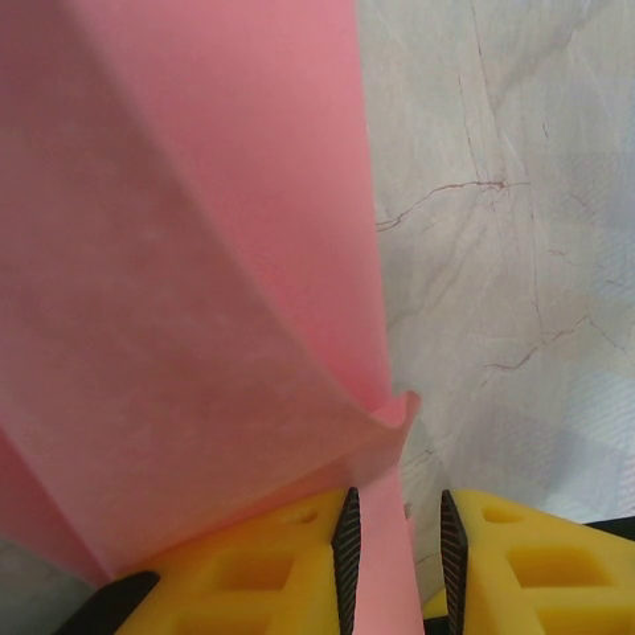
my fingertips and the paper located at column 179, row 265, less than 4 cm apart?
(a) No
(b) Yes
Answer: a
